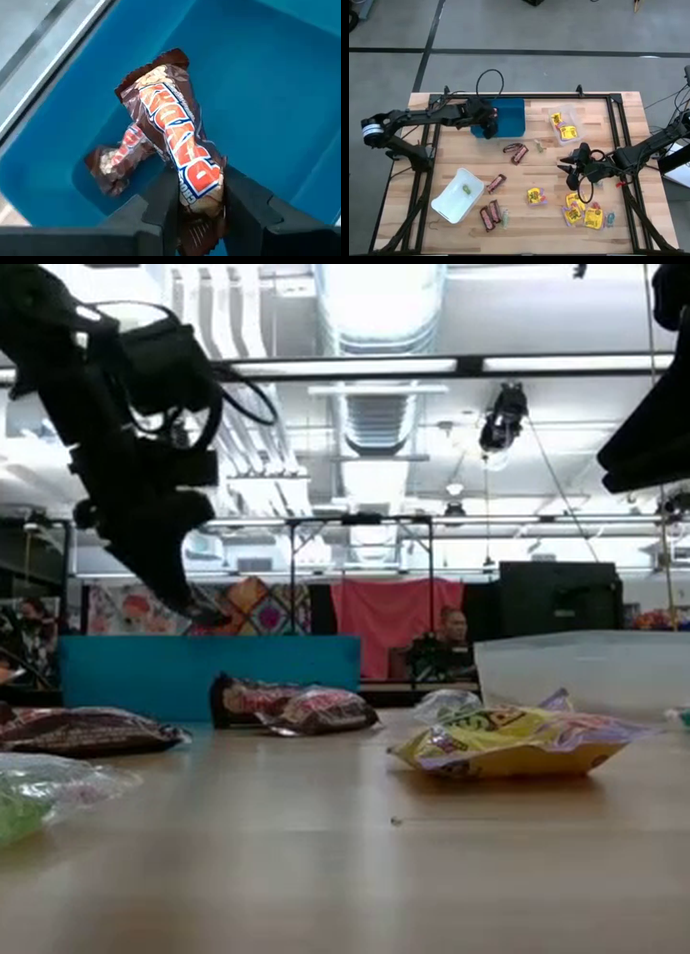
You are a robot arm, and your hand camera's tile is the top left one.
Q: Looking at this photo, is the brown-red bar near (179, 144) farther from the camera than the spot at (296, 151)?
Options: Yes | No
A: No
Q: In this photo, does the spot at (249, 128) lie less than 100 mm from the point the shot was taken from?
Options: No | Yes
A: No
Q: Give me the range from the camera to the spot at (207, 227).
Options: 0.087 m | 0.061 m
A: 0.087 m
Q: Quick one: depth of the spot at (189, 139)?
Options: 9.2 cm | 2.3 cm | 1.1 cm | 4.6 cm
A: 9.2 cm
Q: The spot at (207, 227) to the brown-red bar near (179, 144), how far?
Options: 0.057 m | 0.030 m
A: 0.030 m
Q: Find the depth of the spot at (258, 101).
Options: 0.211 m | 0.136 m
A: 0.211 m
